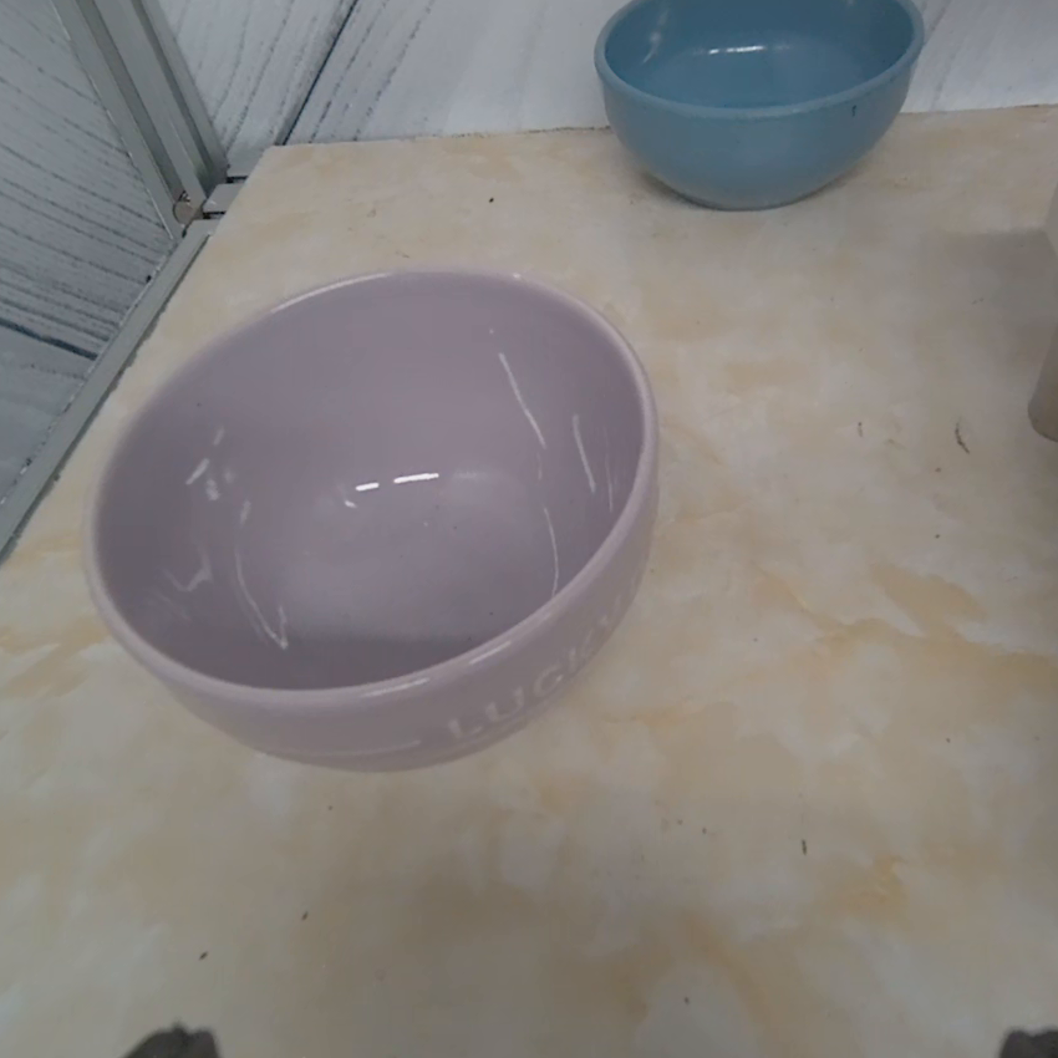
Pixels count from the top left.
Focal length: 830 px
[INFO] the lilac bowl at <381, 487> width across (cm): 11
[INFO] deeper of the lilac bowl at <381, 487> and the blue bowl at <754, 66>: blue bowl
